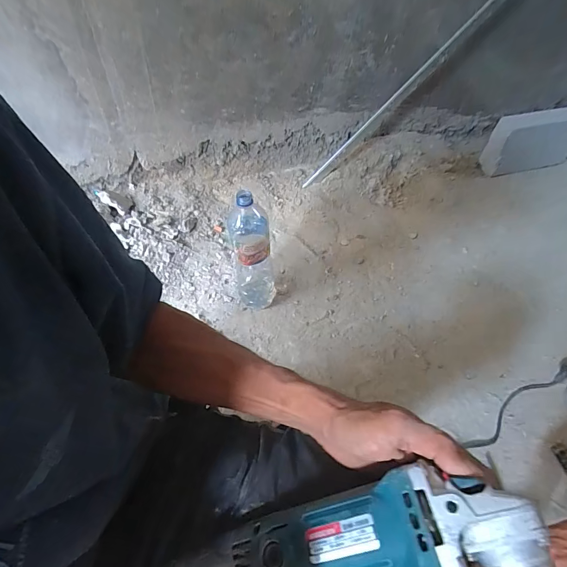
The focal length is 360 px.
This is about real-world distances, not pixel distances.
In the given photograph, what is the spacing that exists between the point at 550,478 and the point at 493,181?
93.4cm

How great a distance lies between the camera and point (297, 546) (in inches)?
9.91

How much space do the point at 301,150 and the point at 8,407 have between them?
111.2cm

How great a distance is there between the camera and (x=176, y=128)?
3.105 ft

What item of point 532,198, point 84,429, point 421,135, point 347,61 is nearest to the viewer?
point 84,429

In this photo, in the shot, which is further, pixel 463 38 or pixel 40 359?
pixel 463 38

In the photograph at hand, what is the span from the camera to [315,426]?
0.290m

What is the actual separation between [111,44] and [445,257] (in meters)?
0.978

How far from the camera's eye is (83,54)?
769 mm

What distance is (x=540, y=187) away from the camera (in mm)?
1189

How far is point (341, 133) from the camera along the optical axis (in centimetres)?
114.3

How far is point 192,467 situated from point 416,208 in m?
1.041

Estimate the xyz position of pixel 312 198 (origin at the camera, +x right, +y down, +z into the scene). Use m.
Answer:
(0.090, -0.262, 1.091)

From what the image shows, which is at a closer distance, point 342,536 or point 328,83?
point 342,536

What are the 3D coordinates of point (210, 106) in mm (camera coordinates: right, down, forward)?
(-192, -463, 933)

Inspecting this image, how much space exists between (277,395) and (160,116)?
86.8cm

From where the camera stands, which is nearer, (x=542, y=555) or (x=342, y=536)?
(x=542, y=555)

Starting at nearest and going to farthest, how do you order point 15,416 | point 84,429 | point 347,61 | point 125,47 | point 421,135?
point 15,416 < point 84,429 < point 125,47 < point 347,61 < point 421,135

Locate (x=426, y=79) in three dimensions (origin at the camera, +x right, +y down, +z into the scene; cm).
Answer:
(42.9, -60.9, 106.6)

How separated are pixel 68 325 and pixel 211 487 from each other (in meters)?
0.224

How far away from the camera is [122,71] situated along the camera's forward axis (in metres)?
0.814

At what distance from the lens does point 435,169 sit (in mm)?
1184

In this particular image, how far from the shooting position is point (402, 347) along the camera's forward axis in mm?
829
